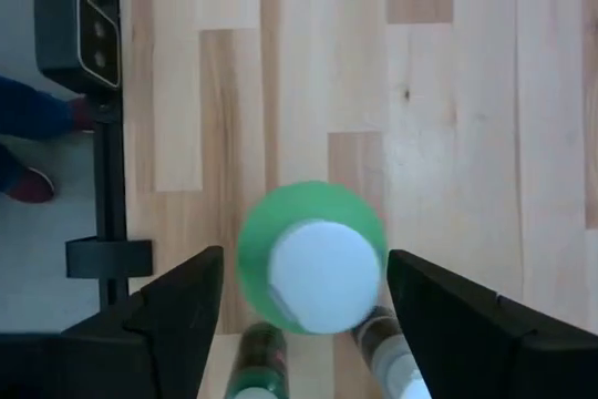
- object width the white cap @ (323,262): 26 millimeters
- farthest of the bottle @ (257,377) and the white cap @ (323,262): the bottle
